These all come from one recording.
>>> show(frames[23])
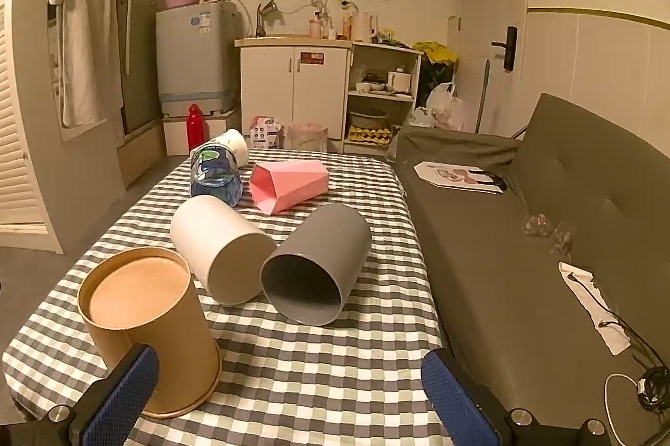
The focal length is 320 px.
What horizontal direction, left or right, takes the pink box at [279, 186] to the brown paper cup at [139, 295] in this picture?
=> Left
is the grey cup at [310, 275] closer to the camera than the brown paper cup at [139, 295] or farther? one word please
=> Farther
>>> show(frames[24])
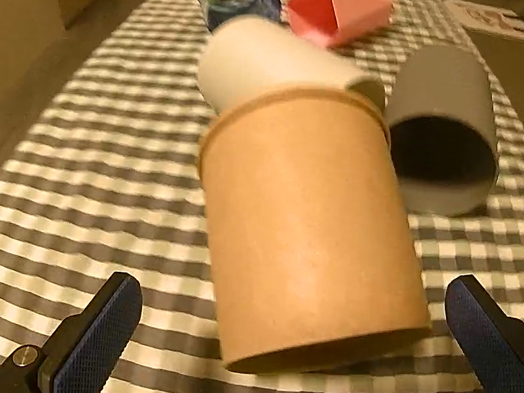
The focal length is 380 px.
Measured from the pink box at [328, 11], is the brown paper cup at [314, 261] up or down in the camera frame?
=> Down
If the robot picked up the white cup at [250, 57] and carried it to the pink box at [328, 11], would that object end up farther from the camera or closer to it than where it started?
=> Farther
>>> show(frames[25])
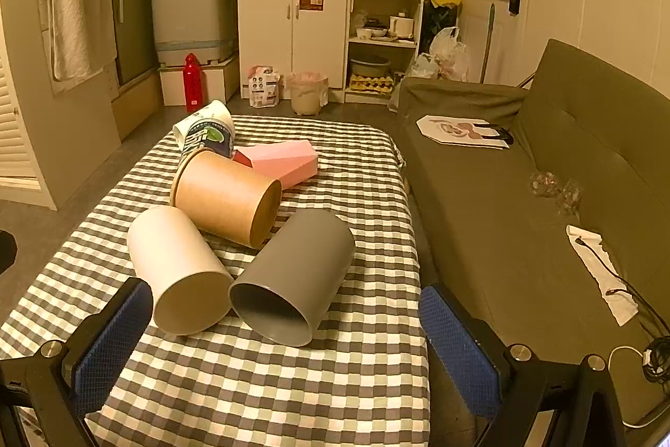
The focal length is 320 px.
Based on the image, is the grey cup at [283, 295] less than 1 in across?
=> Nope
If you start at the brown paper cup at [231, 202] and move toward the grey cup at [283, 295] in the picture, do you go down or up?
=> Down
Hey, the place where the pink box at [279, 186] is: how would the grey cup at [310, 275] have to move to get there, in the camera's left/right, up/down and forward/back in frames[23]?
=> 1.3 in to the left, 4.1 in up, 3.3 in forward
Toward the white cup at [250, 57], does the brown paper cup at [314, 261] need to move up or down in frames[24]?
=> Up
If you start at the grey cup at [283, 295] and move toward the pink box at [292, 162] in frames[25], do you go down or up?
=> Up
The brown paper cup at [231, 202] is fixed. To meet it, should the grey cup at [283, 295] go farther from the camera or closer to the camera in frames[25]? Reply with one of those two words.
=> Farther
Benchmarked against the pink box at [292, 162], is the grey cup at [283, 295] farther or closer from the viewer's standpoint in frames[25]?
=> Closer
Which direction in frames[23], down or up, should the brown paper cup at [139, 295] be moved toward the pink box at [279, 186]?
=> Up
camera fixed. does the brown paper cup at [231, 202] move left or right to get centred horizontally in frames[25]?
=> Right
